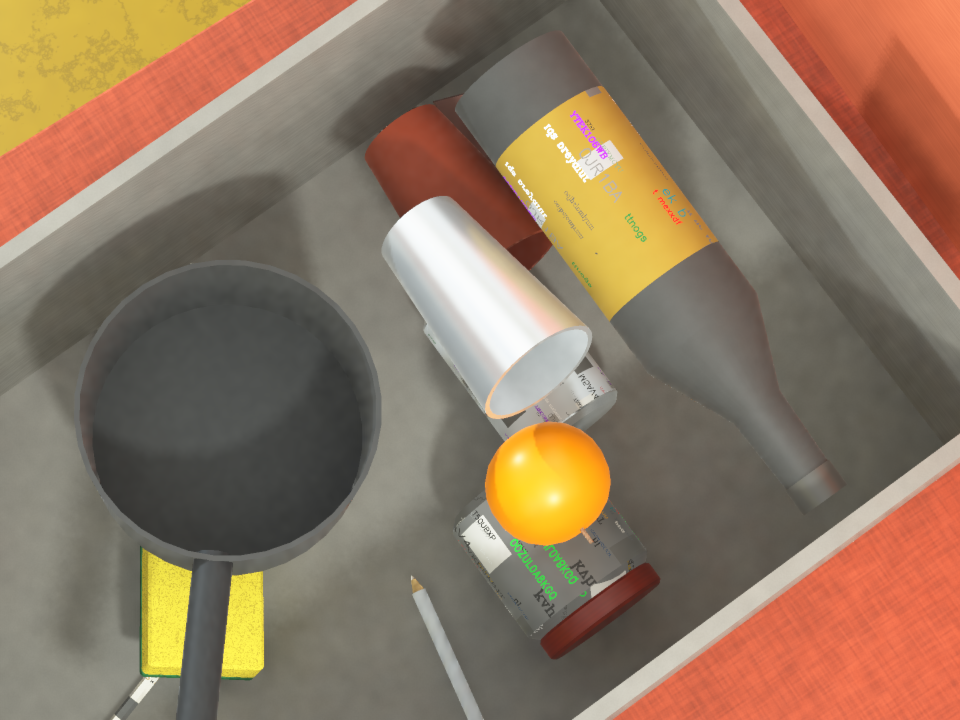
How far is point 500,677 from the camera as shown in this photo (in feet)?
4.874

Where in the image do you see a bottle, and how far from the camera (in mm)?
(640, 249), 1320 mm

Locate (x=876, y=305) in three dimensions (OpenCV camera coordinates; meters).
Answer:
(0.238, -0.033, 1.446)

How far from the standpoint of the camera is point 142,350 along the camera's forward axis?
1.428 metres

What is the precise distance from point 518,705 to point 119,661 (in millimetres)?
248

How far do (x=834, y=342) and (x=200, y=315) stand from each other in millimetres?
401

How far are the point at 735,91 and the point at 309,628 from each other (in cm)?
42.0

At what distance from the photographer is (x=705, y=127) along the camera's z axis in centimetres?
153.6

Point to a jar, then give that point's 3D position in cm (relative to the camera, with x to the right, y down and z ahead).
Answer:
(559, 575), at (4.7, 12.6, 141.0)

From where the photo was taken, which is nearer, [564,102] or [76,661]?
[564,102]

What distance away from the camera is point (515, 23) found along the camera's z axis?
1.540 m

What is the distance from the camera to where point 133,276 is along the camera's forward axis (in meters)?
1.484

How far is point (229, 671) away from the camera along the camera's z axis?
4.738 feet

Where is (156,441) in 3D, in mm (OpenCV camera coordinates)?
(-191, 48, 1418)

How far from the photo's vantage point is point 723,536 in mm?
1501

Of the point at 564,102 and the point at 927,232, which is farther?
the point at 927,232

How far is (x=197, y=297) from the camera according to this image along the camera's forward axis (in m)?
1.412

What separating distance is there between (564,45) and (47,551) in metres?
0.460
